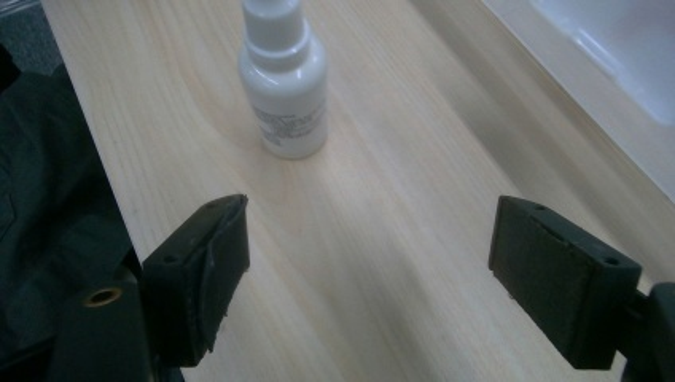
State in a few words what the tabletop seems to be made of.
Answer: Wood or wood-look laminate
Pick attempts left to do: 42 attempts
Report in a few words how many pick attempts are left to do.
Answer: 42 attempts
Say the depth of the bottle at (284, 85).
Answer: approx. 11.2cm
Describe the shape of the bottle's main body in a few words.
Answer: Roughly cylindrical, with rounded shoulders
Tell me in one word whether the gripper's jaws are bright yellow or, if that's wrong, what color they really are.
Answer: Black
